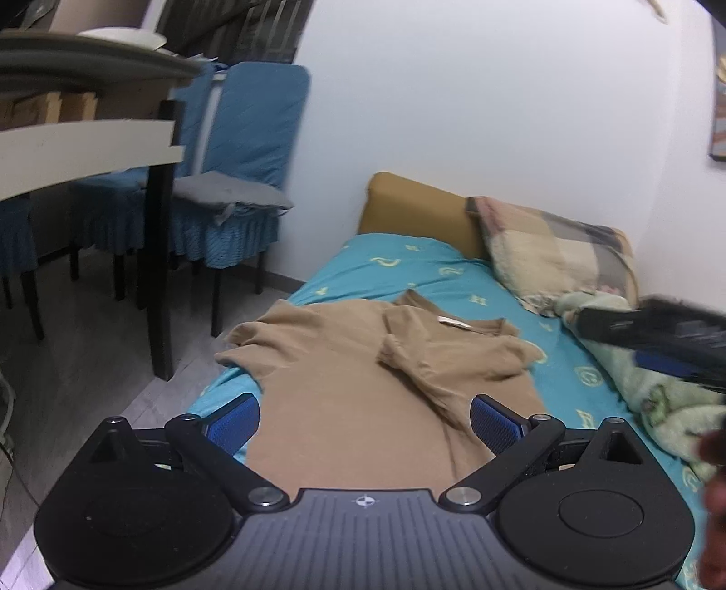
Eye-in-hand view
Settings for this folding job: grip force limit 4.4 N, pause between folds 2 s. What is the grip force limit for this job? 4.4 N
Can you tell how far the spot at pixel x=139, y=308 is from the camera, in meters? 1.002
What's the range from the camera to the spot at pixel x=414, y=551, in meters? 0.045
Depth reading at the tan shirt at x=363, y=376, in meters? 0.370
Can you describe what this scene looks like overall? A tan long-sleeved garment is spread out on a bed with a blue patterned sheet, with a plaid pillow and a tan cushion at the far end. On the left are a table and chairs with blue covers. Dark gripper parts with blue pads show at the bottom, and a blurry dark object is at the right edge.
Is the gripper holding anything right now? No, its jaws are open and nothing is held between them.
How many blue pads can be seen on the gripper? Two blue pads.
